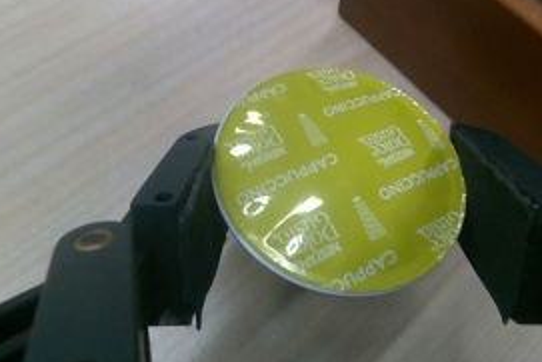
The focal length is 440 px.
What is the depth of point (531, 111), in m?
0.118
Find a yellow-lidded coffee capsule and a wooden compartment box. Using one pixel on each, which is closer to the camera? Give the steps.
Yellow-lidded coffee capsule: at (339, 181), depth: about 7.7 cm
Wooden compartment box: at (503, 59), depth: about 11.5 cm
Depths: 7.7 < 11.5
Answer: yellow-lidded coffee capsule
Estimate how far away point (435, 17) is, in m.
0.126
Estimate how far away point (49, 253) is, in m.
0.125
